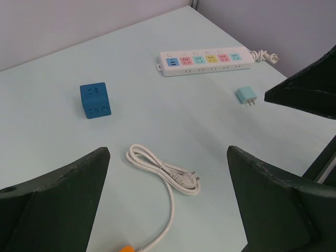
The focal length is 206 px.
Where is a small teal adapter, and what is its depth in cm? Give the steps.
Pixel: (245, 95)
Edges: (242, 87), (251, 105)
Apparent span = sqrt((251 - 242)^2 + (105 - 87)^2) = 20 px
Actual span: about 5.8 cm
Distance from the camera = focal length * actual span / apparent span = 206 * 5.8 / 20 = 59.7 cm
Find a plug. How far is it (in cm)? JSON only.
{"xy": [186, 180], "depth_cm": 42.5}
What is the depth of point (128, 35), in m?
0.69
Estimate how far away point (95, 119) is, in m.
0.51
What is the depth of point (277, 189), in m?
0.08
